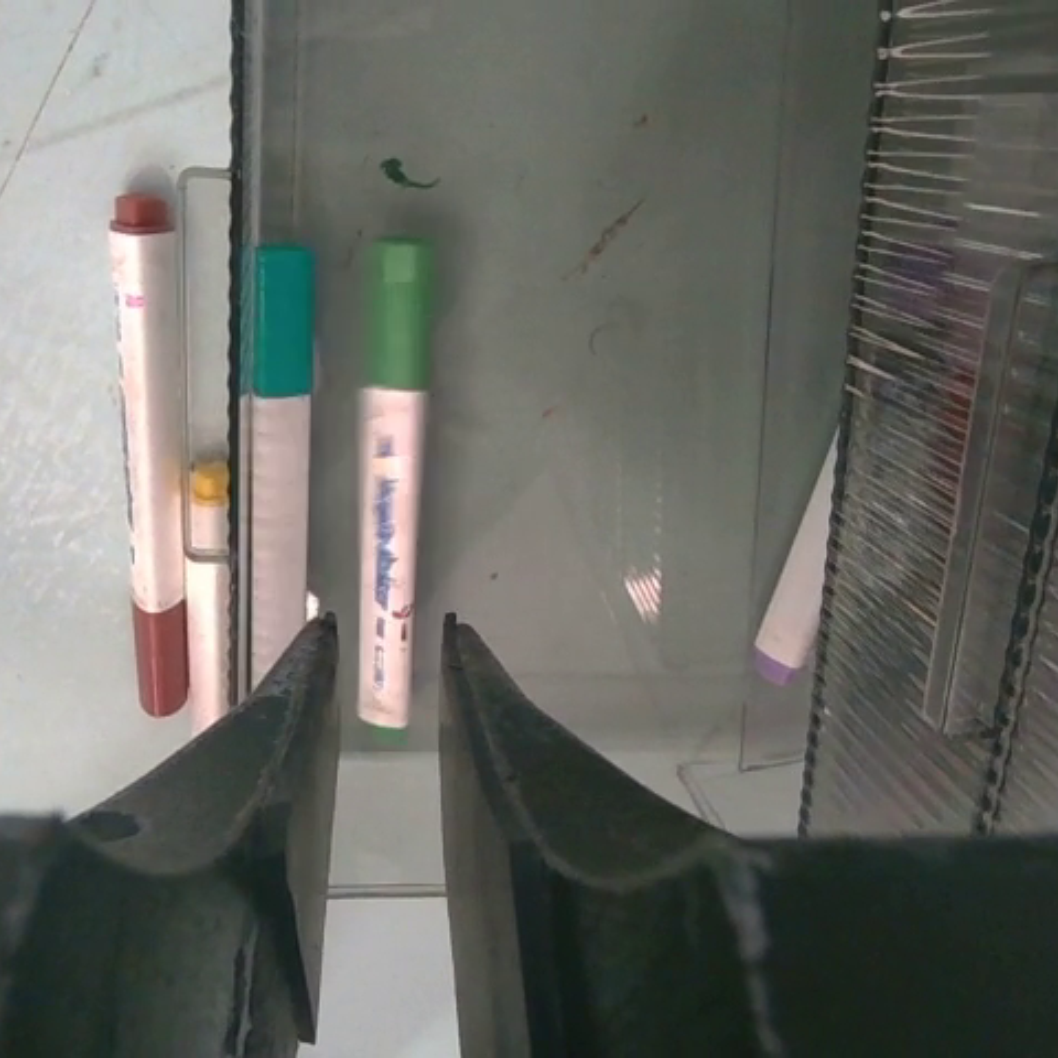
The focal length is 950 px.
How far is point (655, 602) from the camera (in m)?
0.247
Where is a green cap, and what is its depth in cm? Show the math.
Position in the image: (400, 254)
Edge pixels: (397, 389), (400, 239)
Size in pixels = √((400 − 397)² + (389 − 239)²) = 150 px
Physical size ≈ 3.2 cm
Depth = focal length × physical size / size in pixels = 950 × 3.2 / 150 = 20.3 cm
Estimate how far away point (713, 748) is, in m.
0.267
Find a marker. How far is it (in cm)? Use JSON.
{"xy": [146, 281], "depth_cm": 19.3}
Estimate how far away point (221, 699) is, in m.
0.236
